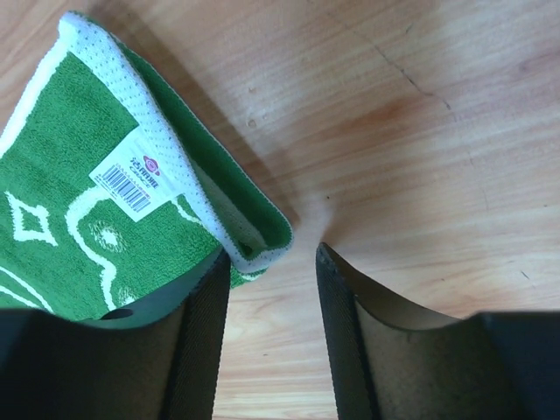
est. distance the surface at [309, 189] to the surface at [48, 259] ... 6.3 inches
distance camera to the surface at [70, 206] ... 6.4 inches
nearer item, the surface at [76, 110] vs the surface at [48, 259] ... the surface at [76, 110]
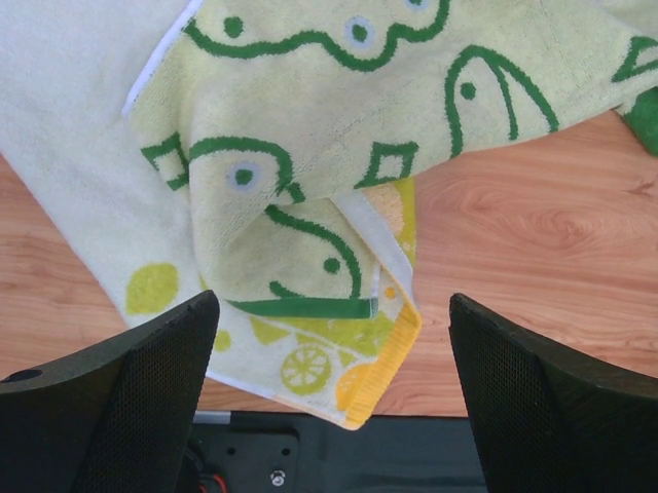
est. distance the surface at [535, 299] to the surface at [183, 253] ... 10.5 inches
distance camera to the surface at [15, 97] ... 9.1 inches
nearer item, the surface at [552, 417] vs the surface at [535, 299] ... the surface at [552, 417]
